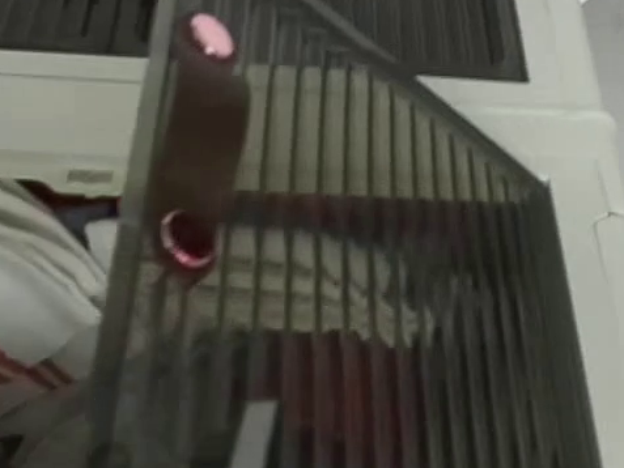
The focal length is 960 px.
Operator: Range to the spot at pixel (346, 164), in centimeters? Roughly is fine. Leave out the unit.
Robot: 32
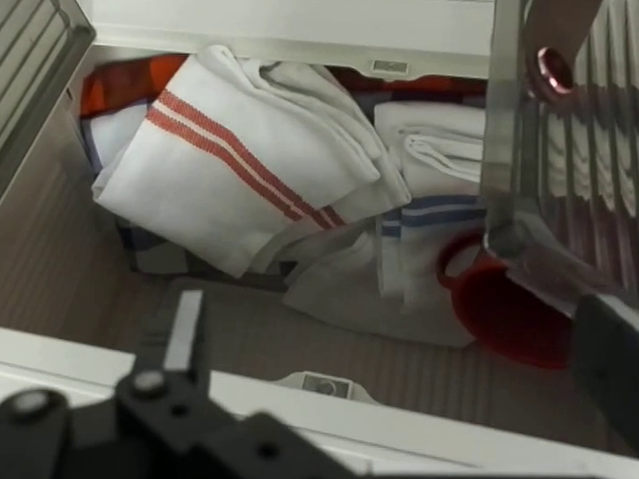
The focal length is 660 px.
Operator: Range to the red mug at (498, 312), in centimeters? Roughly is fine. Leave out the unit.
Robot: 42
